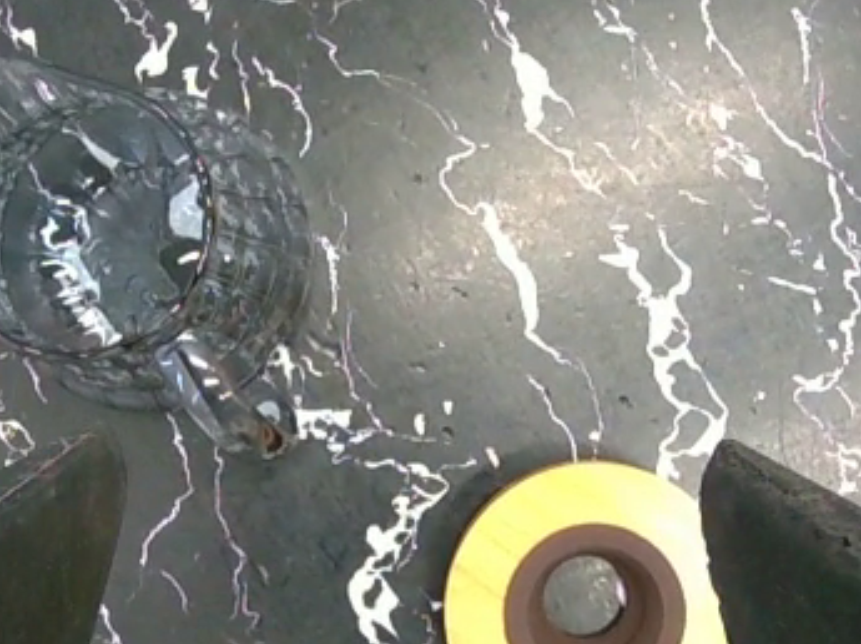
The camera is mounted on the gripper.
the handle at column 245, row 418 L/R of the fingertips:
Left
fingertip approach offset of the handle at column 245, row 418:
8 centimetres
